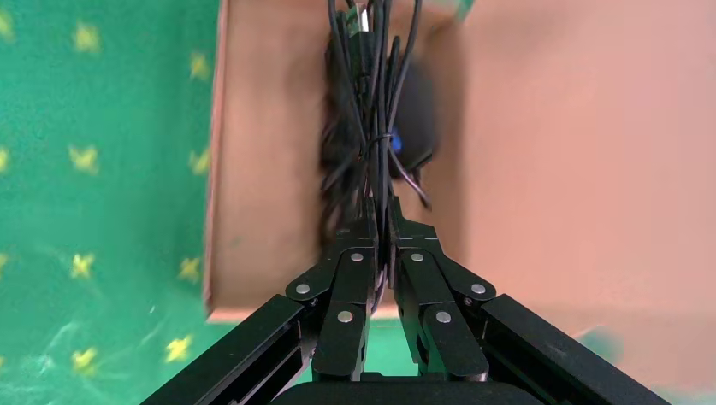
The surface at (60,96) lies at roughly 22.5 cm from the camera.
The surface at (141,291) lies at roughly 23.7 cm from the camera.
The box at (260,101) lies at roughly 27.8 cm from the camera.
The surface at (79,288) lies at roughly 22.2 cm from the camera.
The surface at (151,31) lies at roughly 25.2 cm from the camera.
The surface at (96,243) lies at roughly 22.6 cm from the camera.
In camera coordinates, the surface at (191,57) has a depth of 26.3 cm.
